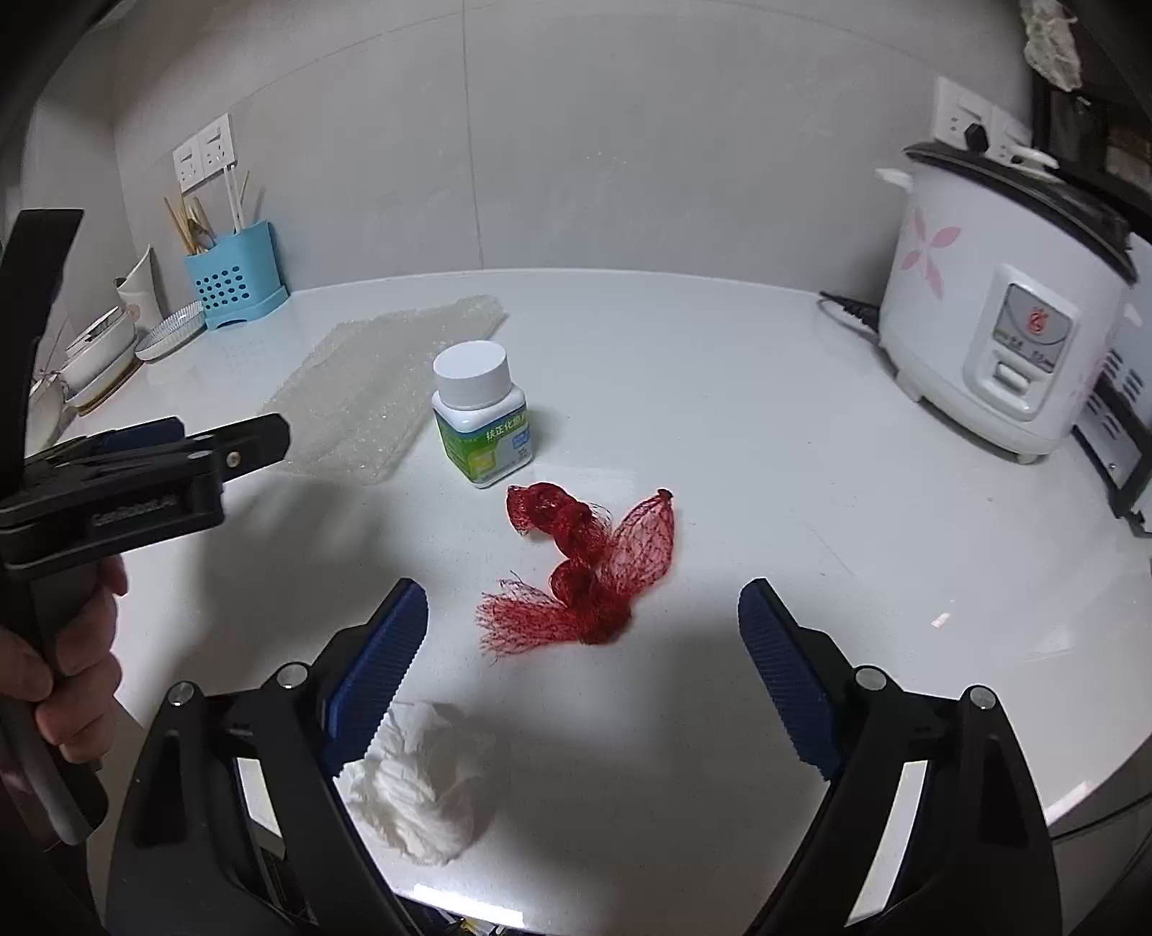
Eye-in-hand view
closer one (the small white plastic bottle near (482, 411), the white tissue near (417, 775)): the white tissue
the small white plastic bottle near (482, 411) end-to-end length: 0.074 m
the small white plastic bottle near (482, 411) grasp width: 0.045 m
